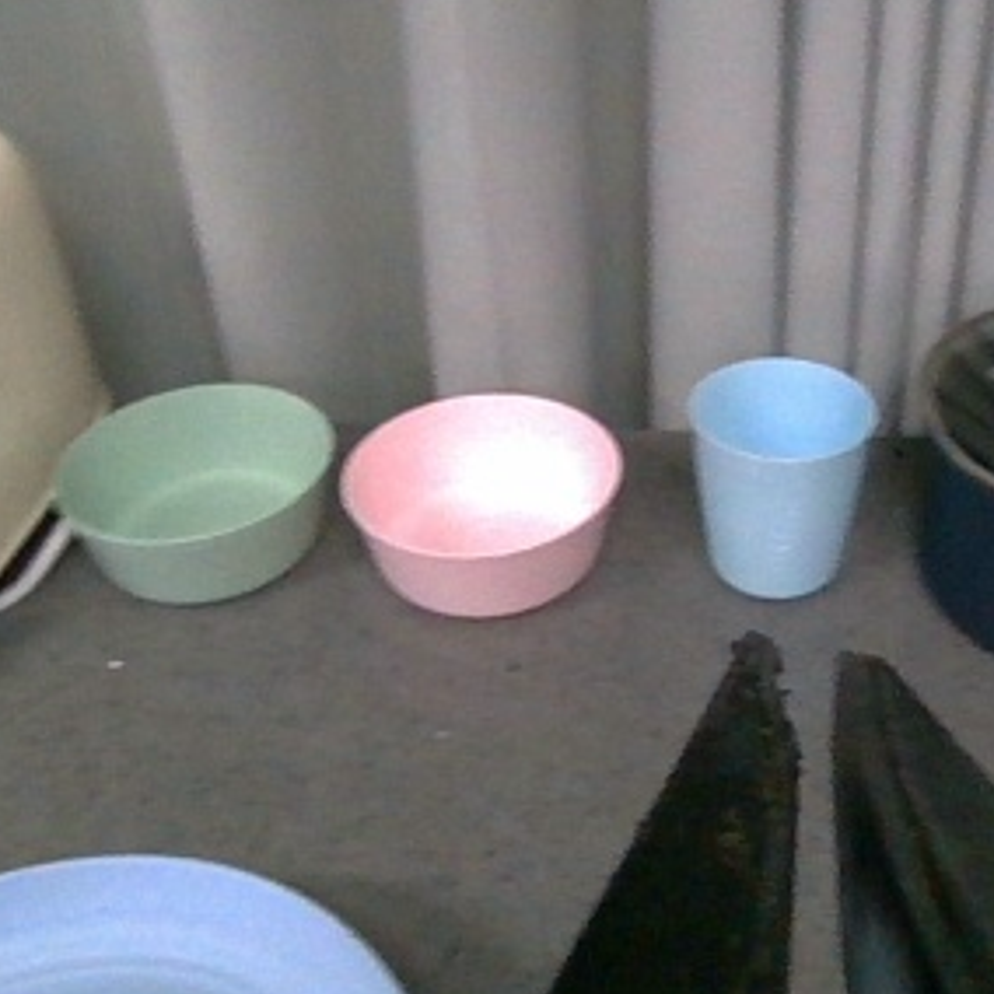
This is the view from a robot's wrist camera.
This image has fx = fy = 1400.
Q1. One statement says the green bowl @ (x=190, y=491) is right of the image centre; another says it is left. Which should be accepted, the first or the second?
A1. The second.

Q2. Which side edge, left or right, could the green bowl @ (x=190, y=491) reach only after the longer sideways trip?
A2. Right.

